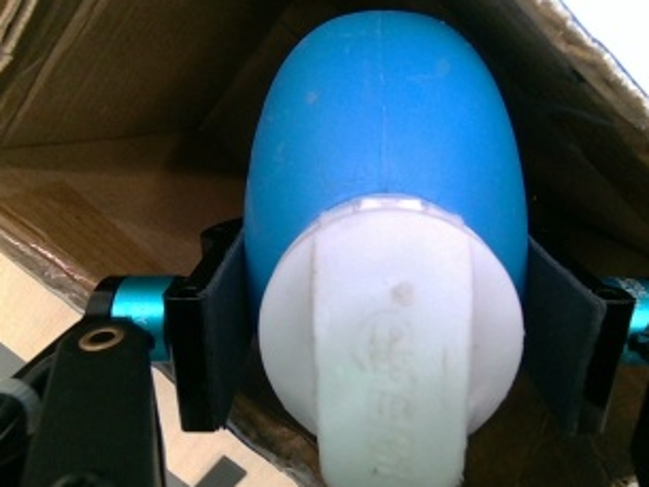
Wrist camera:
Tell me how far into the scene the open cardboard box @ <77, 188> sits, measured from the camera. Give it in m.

Somewhere near 0.112 m.

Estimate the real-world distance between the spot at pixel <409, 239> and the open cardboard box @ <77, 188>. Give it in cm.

About 8.9 cm apart.

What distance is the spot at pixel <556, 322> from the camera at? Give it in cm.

Around 8.1 cm.

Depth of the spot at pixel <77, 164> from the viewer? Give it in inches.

I'd say 4.7 in.

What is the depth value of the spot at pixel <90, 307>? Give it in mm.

It's 76 mm away.

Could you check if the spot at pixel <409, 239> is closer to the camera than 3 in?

Yep

